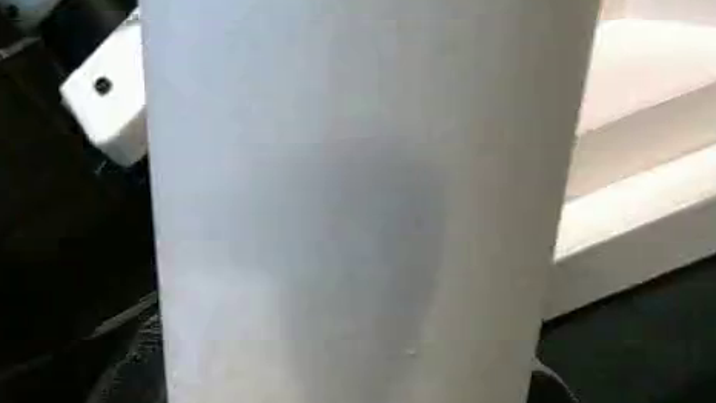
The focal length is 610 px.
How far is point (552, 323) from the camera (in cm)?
21.4
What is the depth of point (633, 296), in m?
0.21
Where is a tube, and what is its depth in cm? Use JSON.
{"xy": [366, 276], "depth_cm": 5.4}
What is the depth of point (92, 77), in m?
0.17
